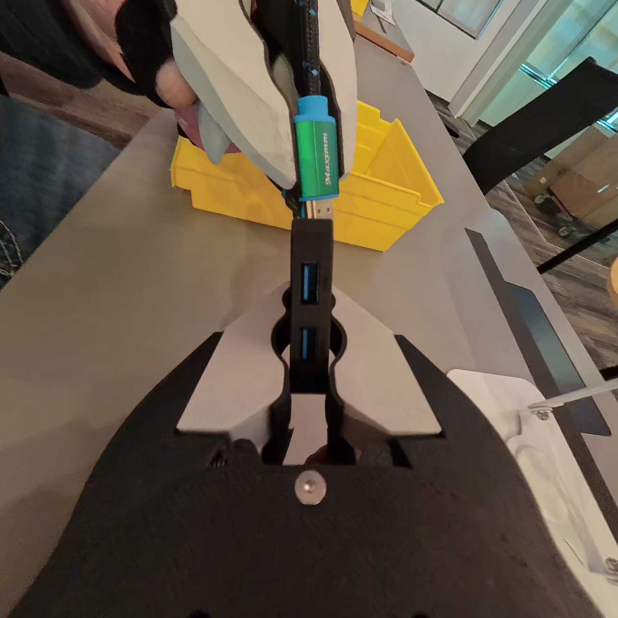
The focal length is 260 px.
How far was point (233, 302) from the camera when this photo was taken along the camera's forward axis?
25.6cm

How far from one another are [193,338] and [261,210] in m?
0.169

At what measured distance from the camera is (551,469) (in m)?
0.274

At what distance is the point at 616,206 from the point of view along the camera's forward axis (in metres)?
2.627

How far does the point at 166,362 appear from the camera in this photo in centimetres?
20.6

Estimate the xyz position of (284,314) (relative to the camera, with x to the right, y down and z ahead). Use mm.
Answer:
(-10, 2, 103)

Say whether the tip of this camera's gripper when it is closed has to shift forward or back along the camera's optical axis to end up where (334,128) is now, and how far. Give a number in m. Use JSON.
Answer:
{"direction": "back", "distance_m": 0.058}

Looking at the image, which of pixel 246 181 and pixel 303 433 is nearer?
pixel 303 433

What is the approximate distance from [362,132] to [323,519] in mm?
499

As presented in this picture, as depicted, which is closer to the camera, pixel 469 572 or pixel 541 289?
pixel 469 572

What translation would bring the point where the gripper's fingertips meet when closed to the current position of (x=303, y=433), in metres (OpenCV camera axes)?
(-0.005, 0.118, 0.063)

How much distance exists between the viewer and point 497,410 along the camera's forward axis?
30.1 centimetres

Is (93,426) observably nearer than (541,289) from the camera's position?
Yes

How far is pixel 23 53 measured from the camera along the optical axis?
0.176m

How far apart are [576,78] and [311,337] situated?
149.7 centimetres

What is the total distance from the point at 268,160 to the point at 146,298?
0.629ft

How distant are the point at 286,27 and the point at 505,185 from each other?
4262 millimetres

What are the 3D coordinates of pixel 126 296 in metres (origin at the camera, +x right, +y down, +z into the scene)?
(-0.156, -0.011, 0.222)

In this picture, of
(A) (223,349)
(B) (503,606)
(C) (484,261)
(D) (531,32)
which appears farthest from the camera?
(D) (531,32)

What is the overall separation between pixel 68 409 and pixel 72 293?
0.092 metres

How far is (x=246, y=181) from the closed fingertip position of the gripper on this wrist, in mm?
179

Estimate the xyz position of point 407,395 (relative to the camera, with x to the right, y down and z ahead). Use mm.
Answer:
(28, 24, 72)

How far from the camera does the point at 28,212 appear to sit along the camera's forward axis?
0.784 feet

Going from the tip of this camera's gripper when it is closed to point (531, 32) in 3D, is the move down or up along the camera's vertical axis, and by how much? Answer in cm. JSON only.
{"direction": "up", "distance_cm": 355.7}

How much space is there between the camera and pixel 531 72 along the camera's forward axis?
12.558 ft

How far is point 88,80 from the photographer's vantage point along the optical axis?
0.624 feet

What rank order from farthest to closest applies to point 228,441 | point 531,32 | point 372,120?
point 531,32 > point 372,120 > point 228,441
